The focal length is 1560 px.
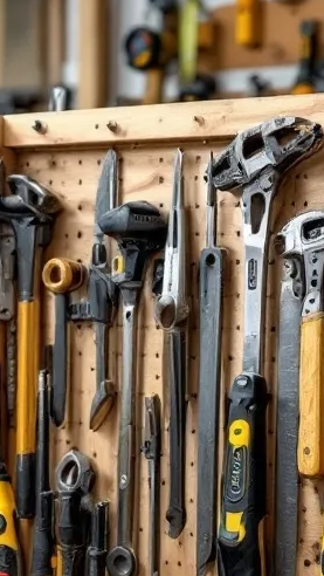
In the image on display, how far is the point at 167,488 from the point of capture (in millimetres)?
1964

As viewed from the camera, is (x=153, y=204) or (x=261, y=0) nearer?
(x=153, y=204)

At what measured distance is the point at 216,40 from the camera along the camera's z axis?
3.71 m

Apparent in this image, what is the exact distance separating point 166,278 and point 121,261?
8 cm

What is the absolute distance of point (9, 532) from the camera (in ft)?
6.71

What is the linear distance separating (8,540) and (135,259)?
408 mm

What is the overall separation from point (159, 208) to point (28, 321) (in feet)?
0.80

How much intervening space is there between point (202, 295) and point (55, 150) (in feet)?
1.09

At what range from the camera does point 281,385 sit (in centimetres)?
187

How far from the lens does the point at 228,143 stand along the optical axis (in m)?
1.96

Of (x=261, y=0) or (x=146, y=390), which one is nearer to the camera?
(x=146, y=390)

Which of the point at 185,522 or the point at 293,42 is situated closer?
the point at 185,522

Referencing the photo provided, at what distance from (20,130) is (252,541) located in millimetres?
659

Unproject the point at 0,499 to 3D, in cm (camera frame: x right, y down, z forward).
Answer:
(-21, 28, 205)

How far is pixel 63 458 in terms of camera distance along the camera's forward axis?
2.05 m

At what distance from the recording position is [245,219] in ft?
6.29

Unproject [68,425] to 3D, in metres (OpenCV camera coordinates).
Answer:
(-0.12, 0.18, 2.07)

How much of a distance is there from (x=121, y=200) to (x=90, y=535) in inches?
17.3

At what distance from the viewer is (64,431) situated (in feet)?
6.80

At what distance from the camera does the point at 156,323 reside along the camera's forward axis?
2007 millimetres

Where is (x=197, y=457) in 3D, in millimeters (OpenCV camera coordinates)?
(44, 212, 1943)
